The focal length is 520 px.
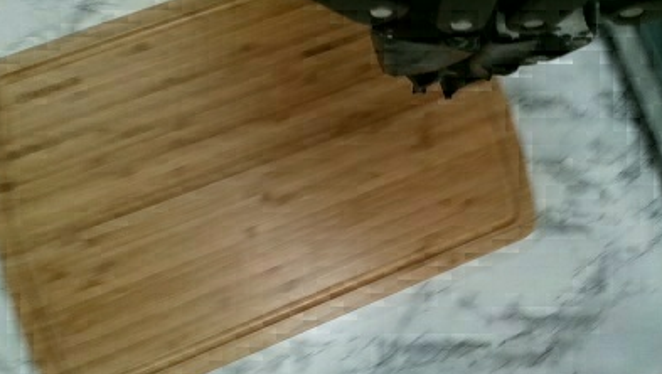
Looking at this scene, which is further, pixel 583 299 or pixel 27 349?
pixel 583 299

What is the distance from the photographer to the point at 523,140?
0.46 meters

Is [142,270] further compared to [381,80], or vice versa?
[381,80]

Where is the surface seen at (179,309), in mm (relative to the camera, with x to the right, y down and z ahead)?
(-118, 95, 411)

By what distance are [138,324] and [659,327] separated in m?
0.43

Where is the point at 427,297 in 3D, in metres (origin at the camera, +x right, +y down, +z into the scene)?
(0.080, 0.092, 0.433)

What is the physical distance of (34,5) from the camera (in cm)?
45.3

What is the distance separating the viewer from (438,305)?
43.3 cm

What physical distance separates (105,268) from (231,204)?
10.8cm

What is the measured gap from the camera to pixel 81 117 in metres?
0.43

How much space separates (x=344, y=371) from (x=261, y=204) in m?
0.15

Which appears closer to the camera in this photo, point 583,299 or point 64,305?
point 64,305

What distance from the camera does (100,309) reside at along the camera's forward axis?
408 millimetres

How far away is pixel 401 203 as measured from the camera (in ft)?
1.41

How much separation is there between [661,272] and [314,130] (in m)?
0.33

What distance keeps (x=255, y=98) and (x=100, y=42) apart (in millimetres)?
139

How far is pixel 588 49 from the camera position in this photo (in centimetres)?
47.5

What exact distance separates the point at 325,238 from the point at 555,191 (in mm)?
207

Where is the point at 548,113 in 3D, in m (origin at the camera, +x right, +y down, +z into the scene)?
(0.196, -0.066, 0.464)

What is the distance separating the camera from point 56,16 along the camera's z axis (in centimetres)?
45.3

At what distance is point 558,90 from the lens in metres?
0.47
